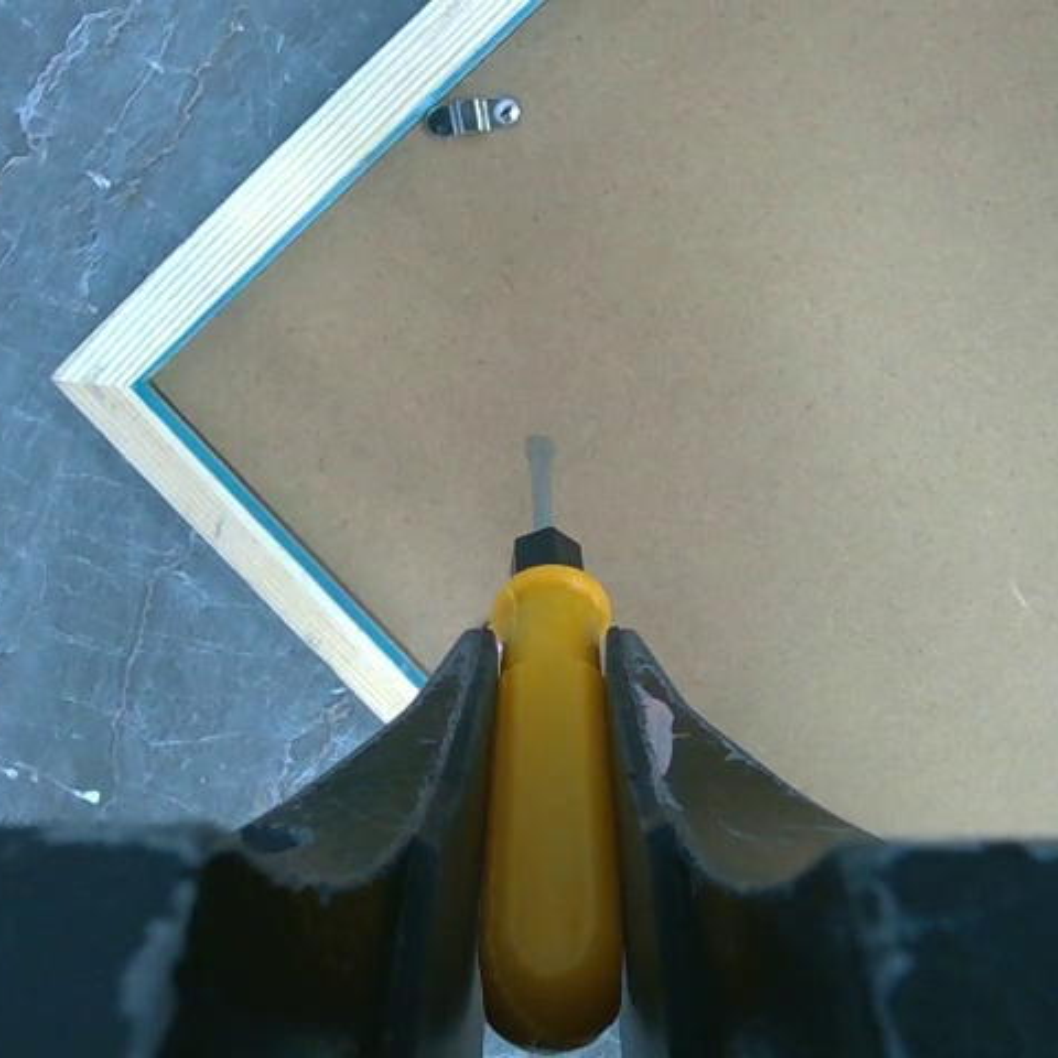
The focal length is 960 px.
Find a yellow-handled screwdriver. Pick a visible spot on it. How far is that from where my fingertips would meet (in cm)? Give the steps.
Where the fingertips would meet: pixel (551, 651), depth ≈ 14.9 cm
Yellow-handled screwdriver: pixel (552, 860), depth ≈ 9.1 cm
Forward = object depth - fingertip depth = 9.1 - 14.9 = -5.8 cm
Right of the fingertips ≈ 0.1 cm
Down from the fingertips ≈ 1.3 cm
Total distance = √(forward² + right² + down²) = √((-5.8)² + 0.1² + 1.3²) = 5.9 cm
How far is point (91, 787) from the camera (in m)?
0.289
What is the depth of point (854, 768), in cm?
27.6
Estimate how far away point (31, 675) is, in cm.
28.0
